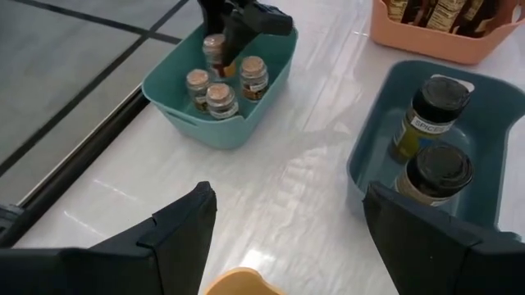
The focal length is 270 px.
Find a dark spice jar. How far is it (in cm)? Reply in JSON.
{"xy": [436, 174], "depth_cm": 20.9}
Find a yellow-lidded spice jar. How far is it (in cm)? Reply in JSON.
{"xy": [254, 72], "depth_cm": 35.6}
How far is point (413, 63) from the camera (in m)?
0.32
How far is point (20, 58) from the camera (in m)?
1.88
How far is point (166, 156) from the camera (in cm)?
36.3
